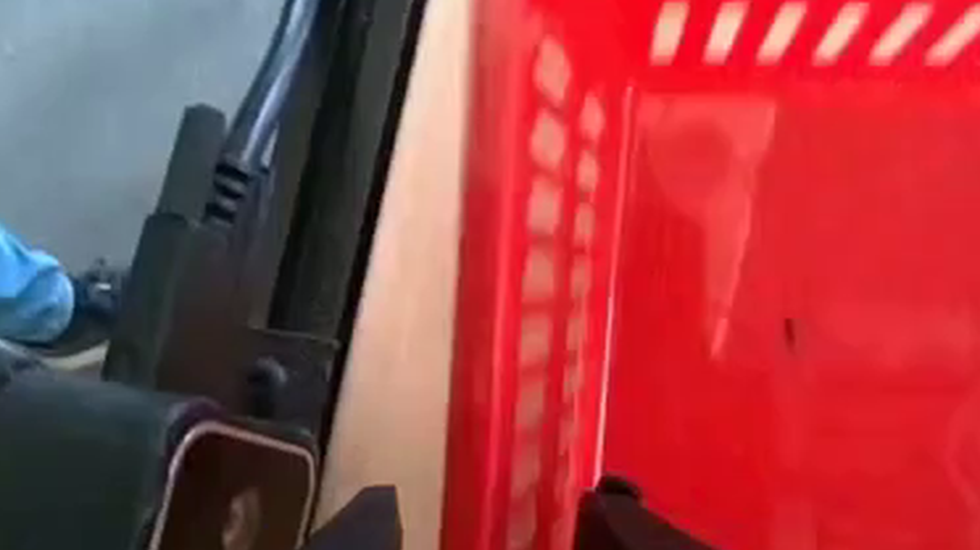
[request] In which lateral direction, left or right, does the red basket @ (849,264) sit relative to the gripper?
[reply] right
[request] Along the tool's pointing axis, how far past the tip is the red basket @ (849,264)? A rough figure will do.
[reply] 5 centimeters
